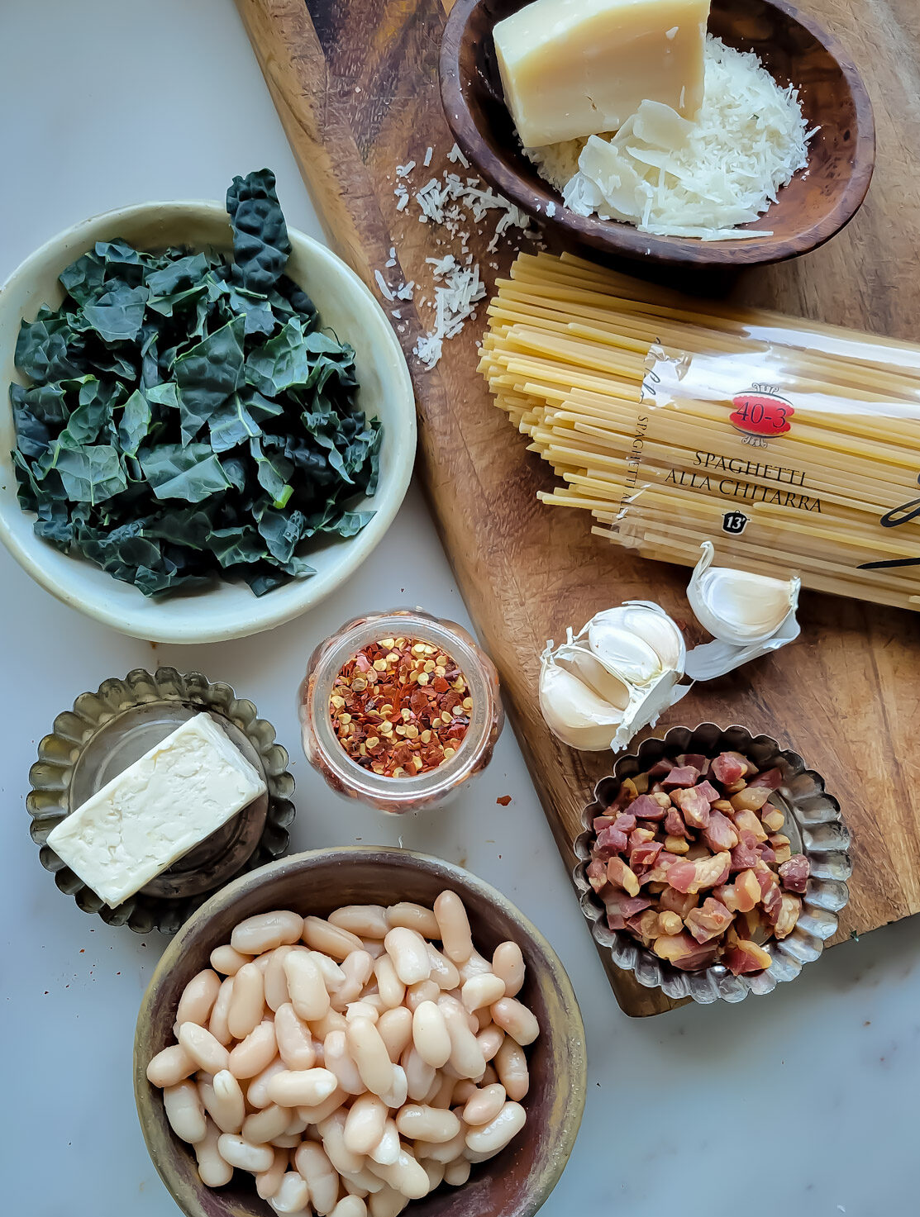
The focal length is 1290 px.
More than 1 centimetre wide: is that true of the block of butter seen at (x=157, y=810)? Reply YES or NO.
YES

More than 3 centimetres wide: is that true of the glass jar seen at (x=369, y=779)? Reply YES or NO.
YES

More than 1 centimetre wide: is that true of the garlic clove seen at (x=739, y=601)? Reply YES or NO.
YES

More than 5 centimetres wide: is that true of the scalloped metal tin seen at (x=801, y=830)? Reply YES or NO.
YES

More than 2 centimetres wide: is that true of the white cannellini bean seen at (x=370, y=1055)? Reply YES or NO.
NO

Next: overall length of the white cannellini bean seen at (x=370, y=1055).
2.1 centimetres

